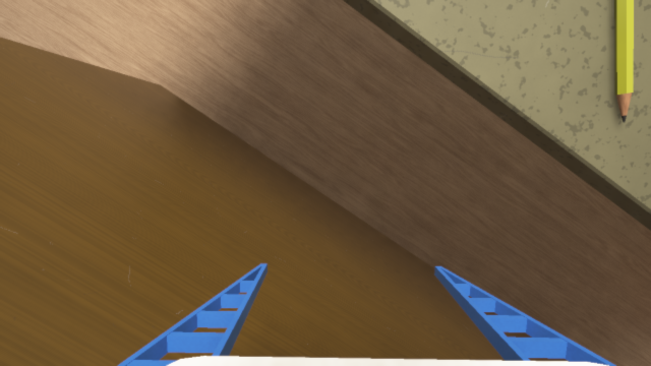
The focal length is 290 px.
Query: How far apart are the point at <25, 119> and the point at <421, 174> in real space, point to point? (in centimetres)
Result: 88.2 centimetres
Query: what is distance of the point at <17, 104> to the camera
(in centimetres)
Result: 31.4 centimetres
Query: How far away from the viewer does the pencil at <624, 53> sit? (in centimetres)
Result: 20.0 centimetres
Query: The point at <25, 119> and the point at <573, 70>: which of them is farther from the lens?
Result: The point at <25, 119>
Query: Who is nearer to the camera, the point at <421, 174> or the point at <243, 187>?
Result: The point at <243, 187>
